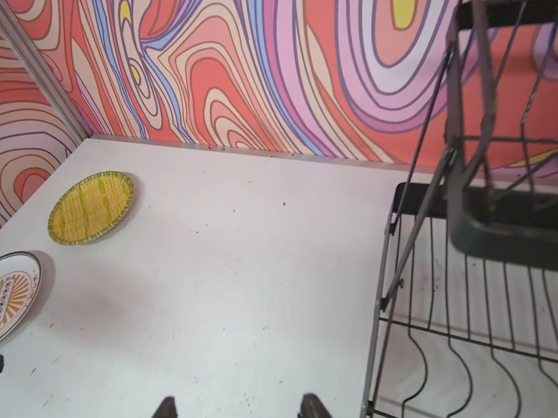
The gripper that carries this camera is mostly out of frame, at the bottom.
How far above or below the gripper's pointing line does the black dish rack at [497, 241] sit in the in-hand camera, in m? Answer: up: 0.036 m
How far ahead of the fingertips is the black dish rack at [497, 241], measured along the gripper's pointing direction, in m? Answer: around 0.047 m
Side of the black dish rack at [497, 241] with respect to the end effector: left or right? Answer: right
